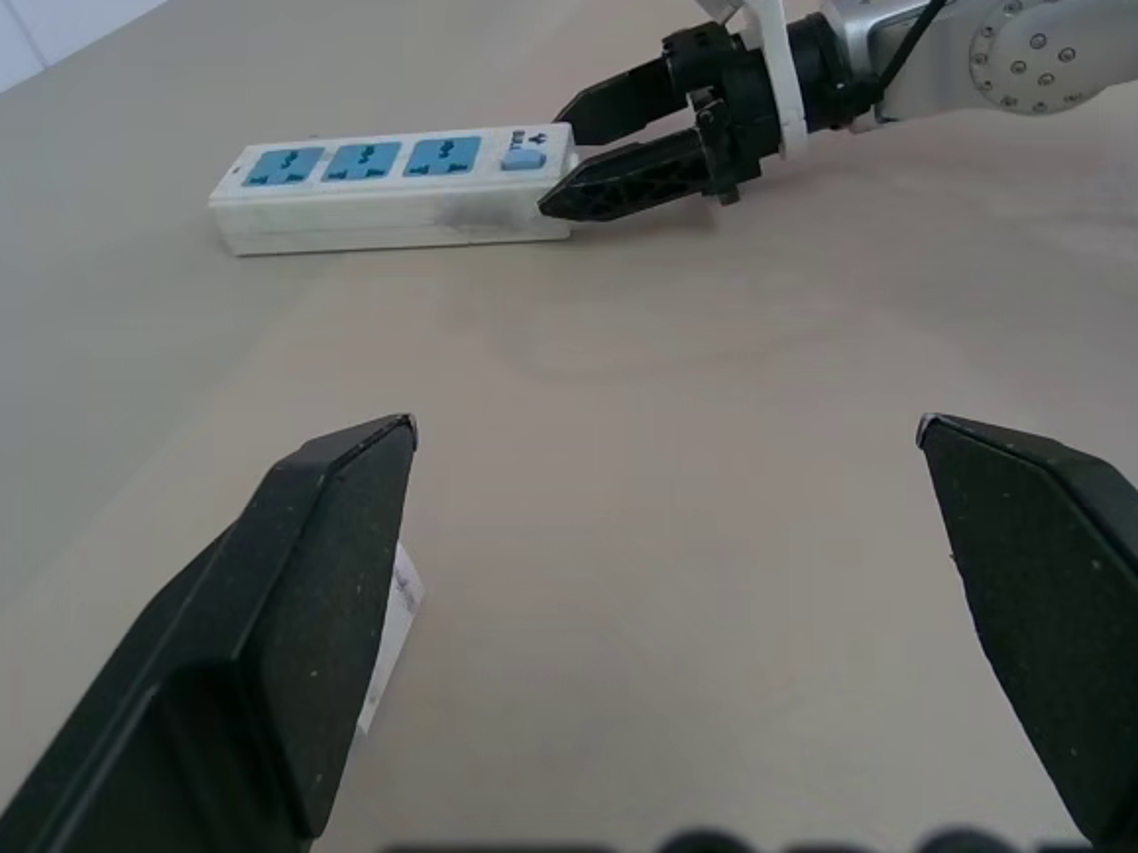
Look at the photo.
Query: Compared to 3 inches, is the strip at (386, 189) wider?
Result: no
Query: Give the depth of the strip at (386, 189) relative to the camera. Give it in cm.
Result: 35 centimetres
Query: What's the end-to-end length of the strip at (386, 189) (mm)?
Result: 164 millimetres
